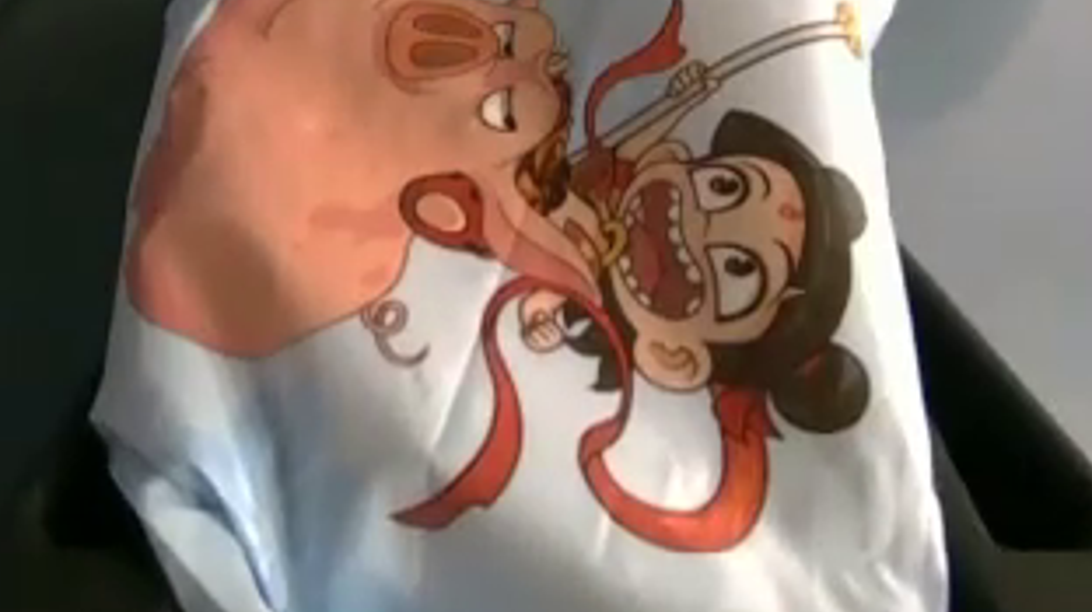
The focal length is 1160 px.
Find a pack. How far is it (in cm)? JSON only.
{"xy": [586, 267], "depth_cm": 10.1}
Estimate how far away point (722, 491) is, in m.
0.090
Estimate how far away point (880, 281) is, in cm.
9.6
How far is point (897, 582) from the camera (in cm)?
8.7
